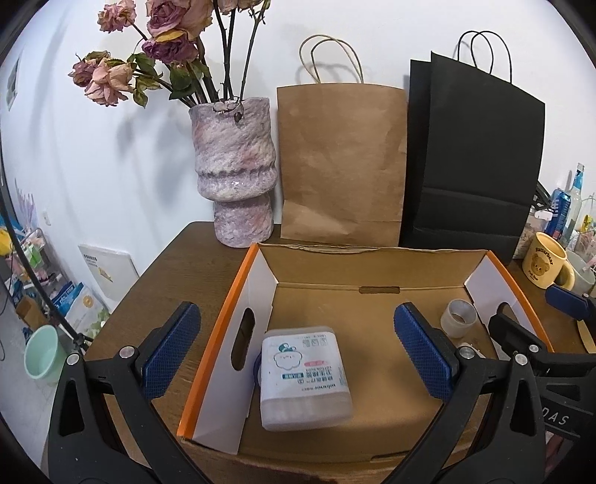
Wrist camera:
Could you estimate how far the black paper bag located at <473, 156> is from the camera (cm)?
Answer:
24.0
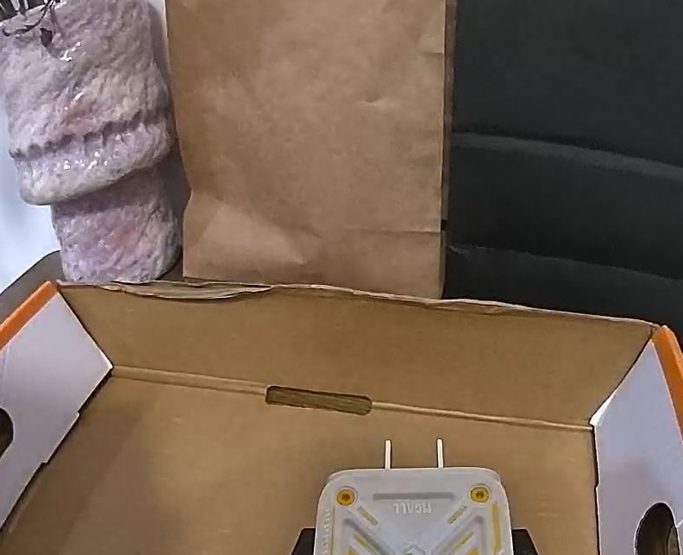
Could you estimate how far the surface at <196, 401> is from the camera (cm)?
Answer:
28.0
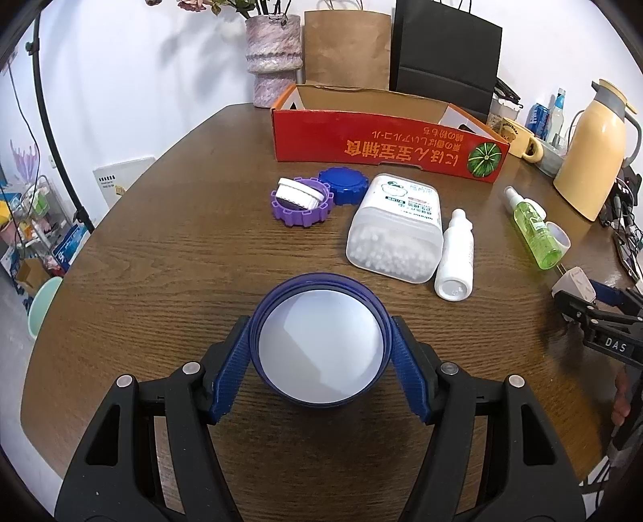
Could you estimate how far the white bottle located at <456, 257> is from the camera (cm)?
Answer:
15.5
